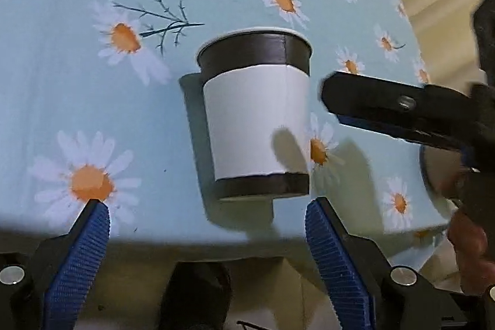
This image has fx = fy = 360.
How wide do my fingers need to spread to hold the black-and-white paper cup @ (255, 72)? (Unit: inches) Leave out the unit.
2.3
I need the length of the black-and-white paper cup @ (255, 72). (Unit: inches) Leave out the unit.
3.6
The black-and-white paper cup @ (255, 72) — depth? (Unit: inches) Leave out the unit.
7.6
